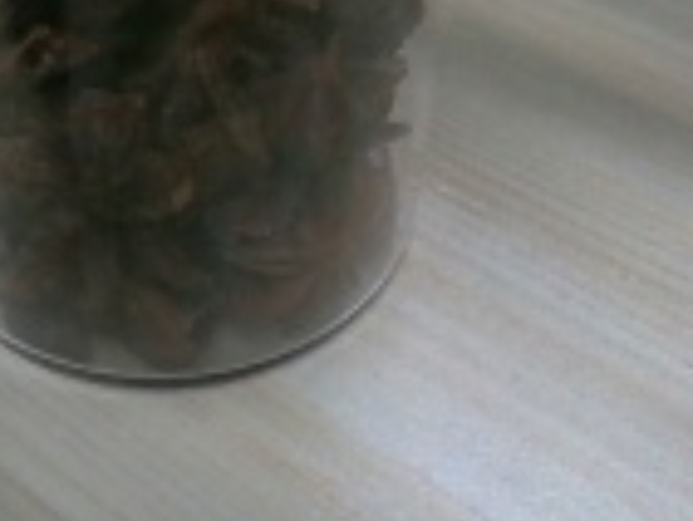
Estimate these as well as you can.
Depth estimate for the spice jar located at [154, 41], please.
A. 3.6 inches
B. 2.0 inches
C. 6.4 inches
A.
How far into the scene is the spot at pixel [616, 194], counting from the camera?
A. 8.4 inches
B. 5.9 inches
B.
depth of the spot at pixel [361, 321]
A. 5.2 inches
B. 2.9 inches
A.
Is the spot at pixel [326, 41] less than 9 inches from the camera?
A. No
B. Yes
B.
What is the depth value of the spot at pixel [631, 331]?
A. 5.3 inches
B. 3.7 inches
A.
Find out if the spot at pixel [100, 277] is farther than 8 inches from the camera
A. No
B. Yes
A.
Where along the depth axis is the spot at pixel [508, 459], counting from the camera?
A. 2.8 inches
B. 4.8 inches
B.
